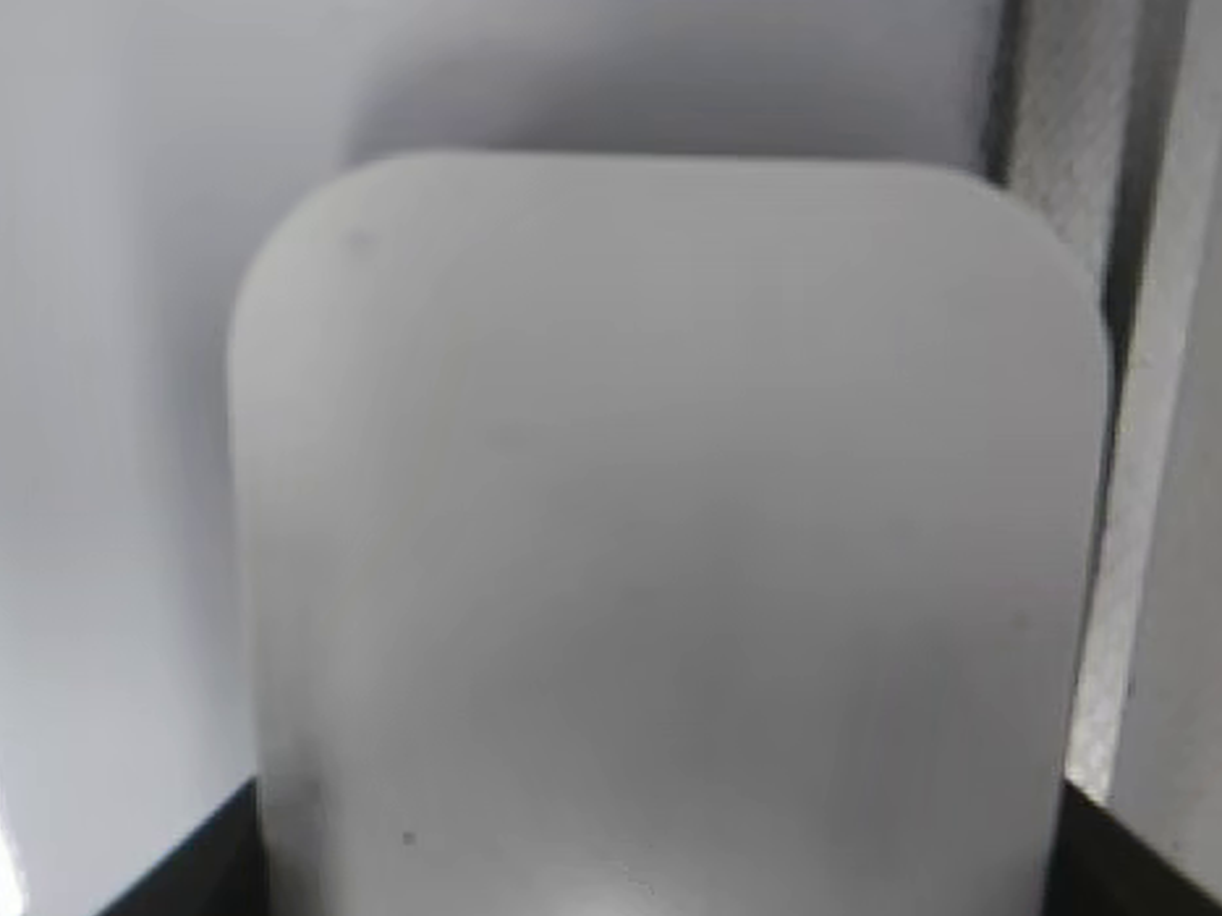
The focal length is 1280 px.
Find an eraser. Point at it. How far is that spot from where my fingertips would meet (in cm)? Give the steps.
Where the fingertips would meet: at (647, 842), depth ≈ 12.1 cm
Eraser: at (658, 673), depth ≈ 9.2 cm
Forward = object depth - fingertip depth = 9.2 - 12.1 = -2.9 cm
Right of the fingertips ≈ 0.1 cm
Down from the fingertips ≈ -1.8 cm
Straight-line distance = sqrt(forward^2 + right^2 + down^2) = sqrt((-2.9)^2 + 0.1^2 + (-1.8)^2) = 3.4 cm
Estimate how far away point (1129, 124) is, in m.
0.11
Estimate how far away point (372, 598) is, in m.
0.09
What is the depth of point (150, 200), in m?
0.12
